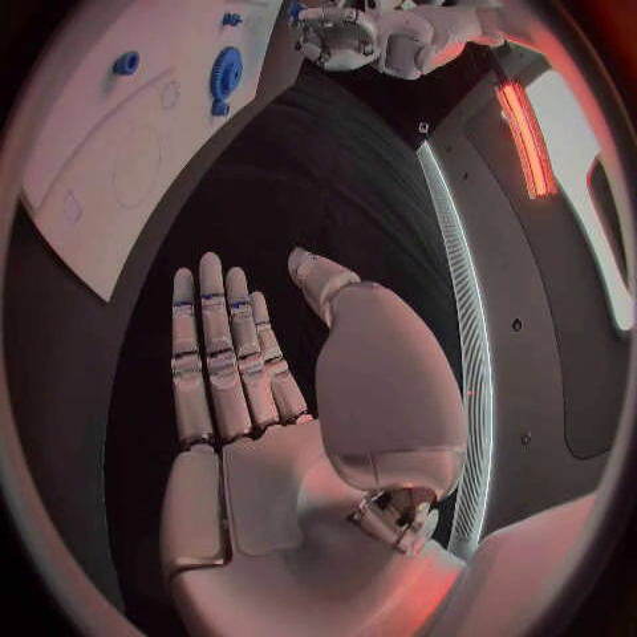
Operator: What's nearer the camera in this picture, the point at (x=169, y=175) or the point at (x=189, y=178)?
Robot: The point at (x=169, y=175)
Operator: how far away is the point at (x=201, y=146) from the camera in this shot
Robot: About 179 mm
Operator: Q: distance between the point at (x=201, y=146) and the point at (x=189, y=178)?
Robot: About 41 mm
